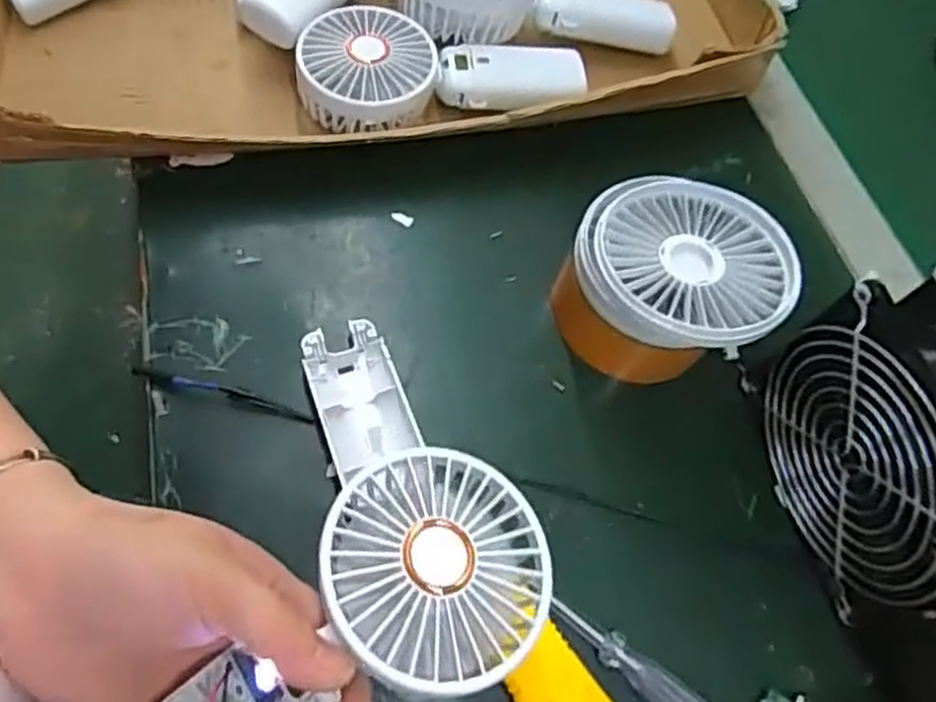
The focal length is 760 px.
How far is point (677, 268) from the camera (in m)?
0.340
